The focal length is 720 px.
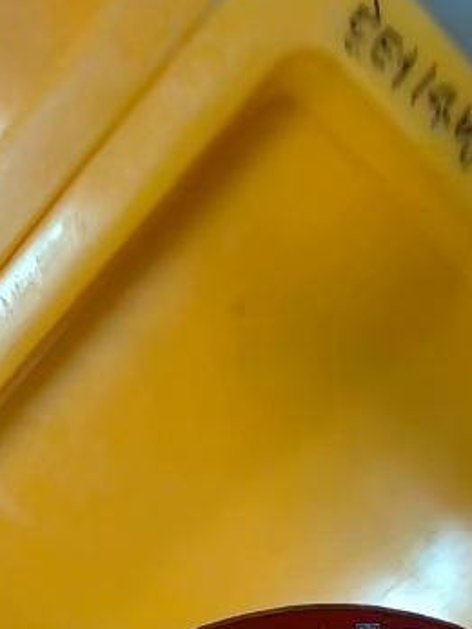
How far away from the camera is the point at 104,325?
216 millimetres

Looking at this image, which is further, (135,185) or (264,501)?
(264,501)

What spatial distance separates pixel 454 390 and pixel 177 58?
0.458ft

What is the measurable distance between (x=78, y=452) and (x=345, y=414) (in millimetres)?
87

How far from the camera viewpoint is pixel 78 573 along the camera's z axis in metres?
0.24

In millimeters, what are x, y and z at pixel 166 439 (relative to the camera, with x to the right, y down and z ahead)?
(-23, 40, 226)

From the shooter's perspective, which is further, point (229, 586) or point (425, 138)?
point (229, 586)

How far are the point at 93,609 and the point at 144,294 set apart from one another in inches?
4.58

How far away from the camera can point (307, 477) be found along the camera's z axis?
232mm

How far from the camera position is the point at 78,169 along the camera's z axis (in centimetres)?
14.1

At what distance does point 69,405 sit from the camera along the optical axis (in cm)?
22.2

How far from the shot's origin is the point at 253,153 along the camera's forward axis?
205 millimetres

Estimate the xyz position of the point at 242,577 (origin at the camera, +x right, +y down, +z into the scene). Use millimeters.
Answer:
(2, 92, 240)

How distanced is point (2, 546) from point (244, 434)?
9.2 centimetres

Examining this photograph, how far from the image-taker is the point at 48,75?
198 mm

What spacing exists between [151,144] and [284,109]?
0.07m

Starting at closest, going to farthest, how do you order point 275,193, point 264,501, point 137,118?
point 137,118 < point 275,193 < point 264,501

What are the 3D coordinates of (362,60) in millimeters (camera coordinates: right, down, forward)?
(23, -46, 137)

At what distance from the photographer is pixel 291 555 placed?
0.24 metres

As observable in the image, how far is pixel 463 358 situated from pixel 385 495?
5.2 cm

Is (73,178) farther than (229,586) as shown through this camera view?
No

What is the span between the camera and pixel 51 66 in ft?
0.65

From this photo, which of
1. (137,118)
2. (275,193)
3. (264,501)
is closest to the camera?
(137,118)
